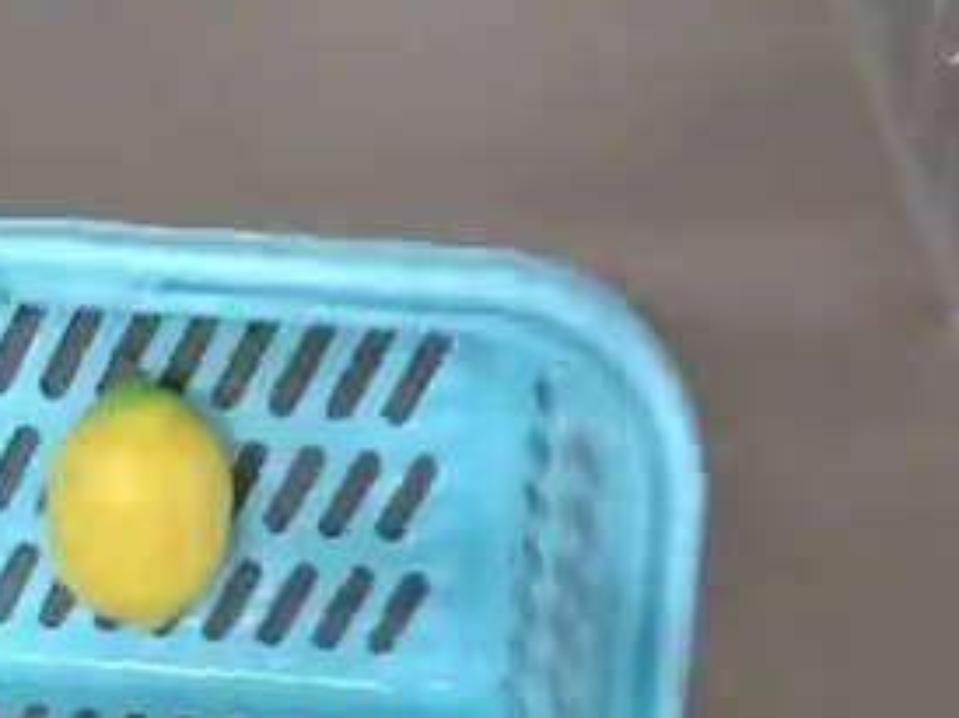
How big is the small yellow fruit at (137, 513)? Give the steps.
True span ≈ 8.2 cm
Edge pixels: (103, 616), (176, 396)
Apparent span = √((176 − 103)² + (616 − 396)²) = 232 px
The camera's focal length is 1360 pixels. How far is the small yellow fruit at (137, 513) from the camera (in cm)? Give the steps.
Distance = focal length × true span / apparent span = 1360 × 8.2 / 232 = 48.1 cm
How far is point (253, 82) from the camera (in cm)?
49.1
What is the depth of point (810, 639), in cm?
53.0
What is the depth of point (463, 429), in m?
0.514
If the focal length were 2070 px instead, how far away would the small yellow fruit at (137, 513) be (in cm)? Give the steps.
Distance = focal length × true span / apparent span = 2070 × 8.2 / 232 = 73.2 cm
